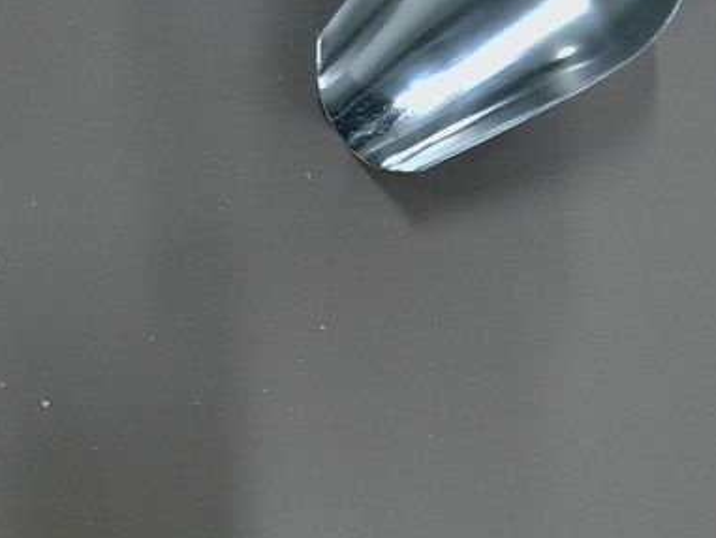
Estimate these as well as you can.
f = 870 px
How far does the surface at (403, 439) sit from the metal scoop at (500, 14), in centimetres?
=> ~17.1 centimeters
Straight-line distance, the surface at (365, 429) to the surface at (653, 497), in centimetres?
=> ~11.8 centimeters
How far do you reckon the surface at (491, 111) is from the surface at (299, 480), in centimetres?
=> ~16.4 centimeters
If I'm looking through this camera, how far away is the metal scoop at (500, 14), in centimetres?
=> ~34.4 centimeters
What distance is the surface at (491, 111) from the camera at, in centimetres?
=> ~34.1 centimeters
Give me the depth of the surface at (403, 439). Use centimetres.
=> ~35.3 centimeters
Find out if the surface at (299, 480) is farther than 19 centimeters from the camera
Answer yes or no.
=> yes
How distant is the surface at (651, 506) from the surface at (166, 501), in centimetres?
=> ~19.5 centimeters
